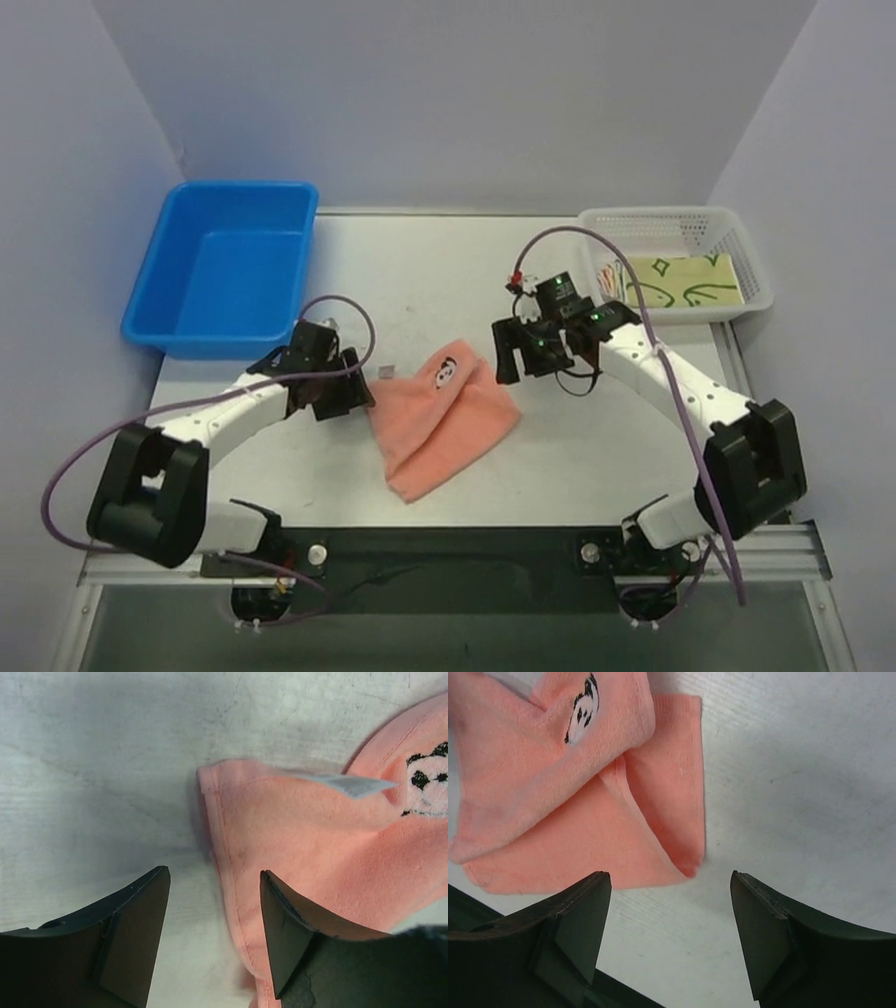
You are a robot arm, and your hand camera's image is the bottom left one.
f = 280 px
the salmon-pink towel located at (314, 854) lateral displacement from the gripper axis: right: 6.9cm
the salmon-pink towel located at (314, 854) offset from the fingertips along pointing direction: 3.4cm
